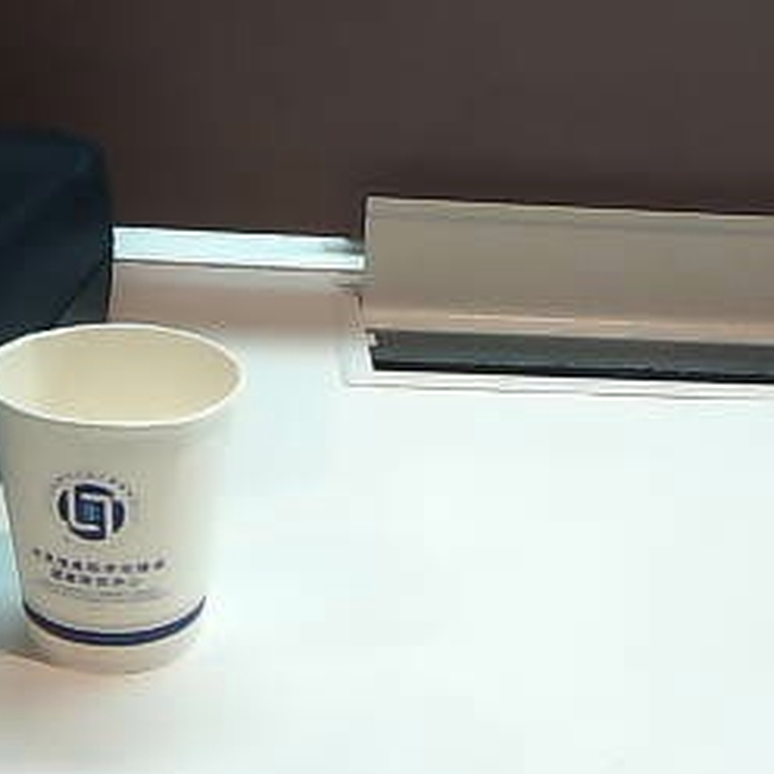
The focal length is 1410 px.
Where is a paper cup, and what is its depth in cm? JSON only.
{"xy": [85, 429], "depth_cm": 36.9}
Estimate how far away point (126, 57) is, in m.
0.689
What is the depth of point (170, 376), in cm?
42.2
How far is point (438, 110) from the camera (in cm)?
71.2
